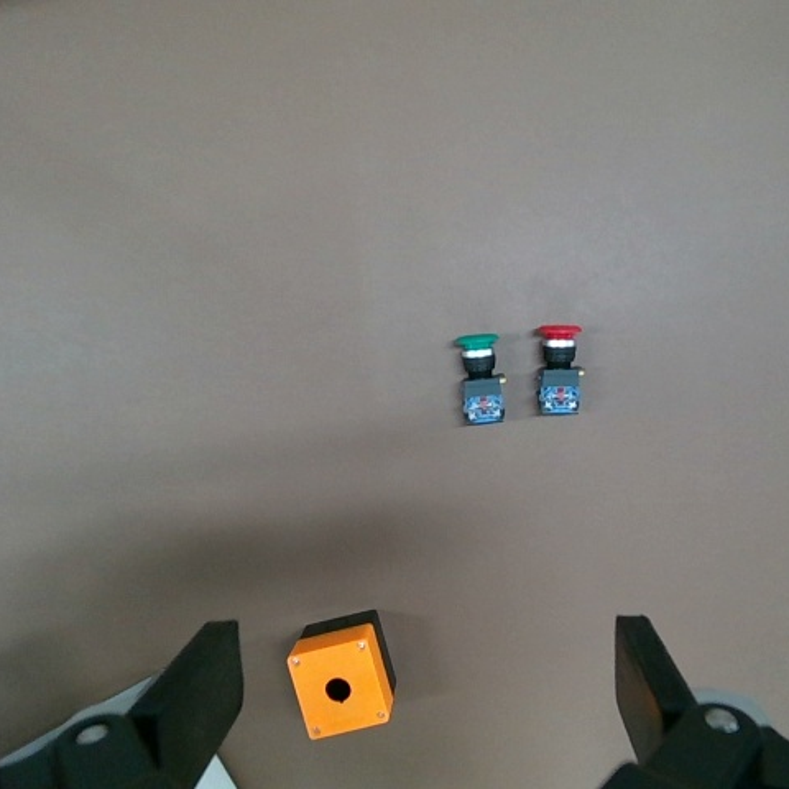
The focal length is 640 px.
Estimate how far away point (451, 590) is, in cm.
60.2
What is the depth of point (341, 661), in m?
0.54
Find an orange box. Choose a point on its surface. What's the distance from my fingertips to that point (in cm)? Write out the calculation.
Where the fingertips would meet: at (428, 628), depth ≈ 16.4 cm
Orange box: at (341, 669), depth ≈ 54.4 cm
Ahead = object depth - fingertip depth = 54.4 - 16.4 = 38.0 cm
Right of the fingertips ≈ -10.0 cm
Down from the fingertips ≈ 17.4 cm
Straight-line distance = sqrt(ahead^2 + right^2 + down^2) = sqrt(38.0^2 + (-10.0)^2 + 17.4^2) = 43.0 cm
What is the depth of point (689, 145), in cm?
56.1
